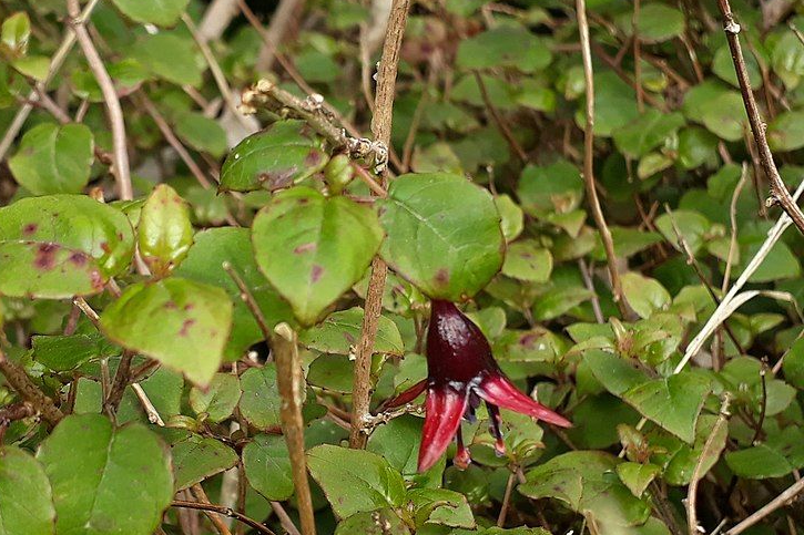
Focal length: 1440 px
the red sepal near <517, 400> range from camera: 8 in
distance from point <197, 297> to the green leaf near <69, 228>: 1 in
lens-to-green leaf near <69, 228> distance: 8 in
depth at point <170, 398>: 9 in
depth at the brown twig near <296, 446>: 7 in
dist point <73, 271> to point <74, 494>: 1 in
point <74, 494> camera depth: 7 in
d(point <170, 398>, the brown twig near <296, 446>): 2 in
